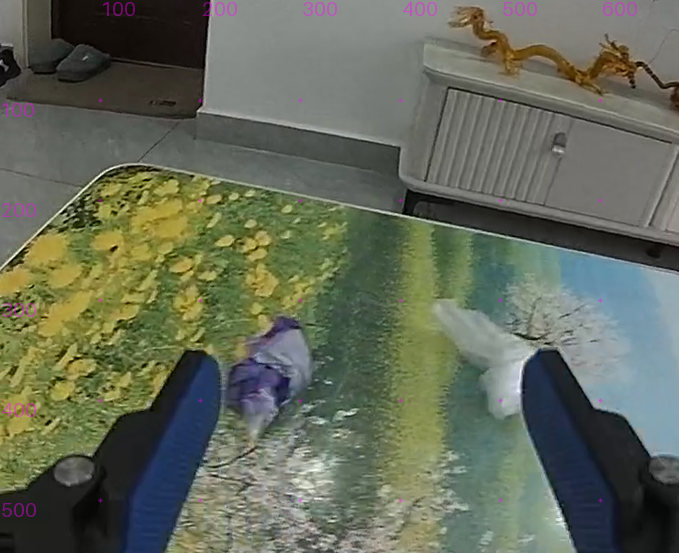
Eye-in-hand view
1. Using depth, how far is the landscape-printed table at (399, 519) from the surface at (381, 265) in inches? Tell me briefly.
About 8.3 inches, straight-line.
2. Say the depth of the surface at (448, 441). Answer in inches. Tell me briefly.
Maybe 11.8 inches.
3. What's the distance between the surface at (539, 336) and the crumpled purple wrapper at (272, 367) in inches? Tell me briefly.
Roughly 7.8 inches in a straight line.
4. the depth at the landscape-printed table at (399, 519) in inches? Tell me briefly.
Roughly 10.1 inches from the viewpoint.
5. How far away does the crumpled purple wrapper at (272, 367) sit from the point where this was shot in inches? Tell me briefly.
Its depth is about 11.2 inches.
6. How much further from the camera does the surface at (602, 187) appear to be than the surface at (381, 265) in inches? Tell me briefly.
The surface at (602, 187) is 31.1 inches farther back.
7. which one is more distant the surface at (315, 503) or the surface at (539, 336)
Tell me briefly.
the surface at (539, 336)
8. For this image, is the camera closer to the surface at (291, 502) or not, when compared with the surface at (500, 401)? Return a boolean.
True
